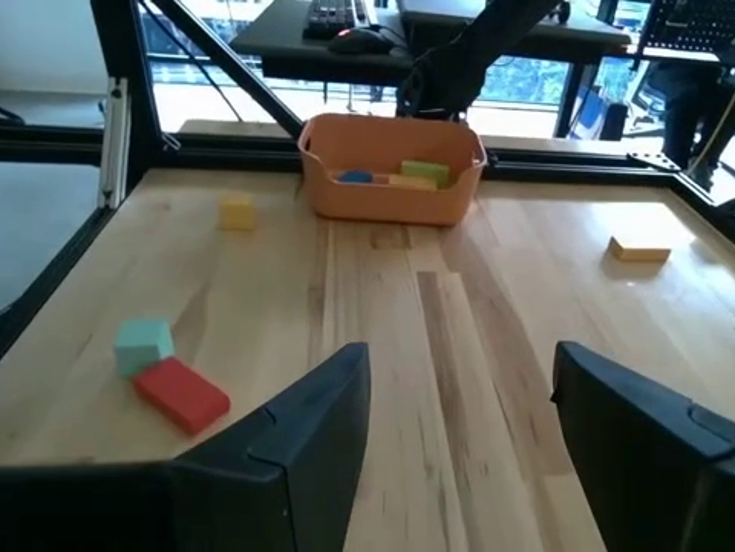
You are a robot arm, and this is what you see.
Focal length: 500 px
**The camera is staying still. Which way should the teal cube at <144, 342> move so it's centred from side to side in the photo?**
right

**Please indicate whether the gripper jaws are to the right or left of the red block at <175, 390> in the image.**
right

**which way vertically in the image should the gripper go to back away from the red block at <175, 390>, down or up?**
up

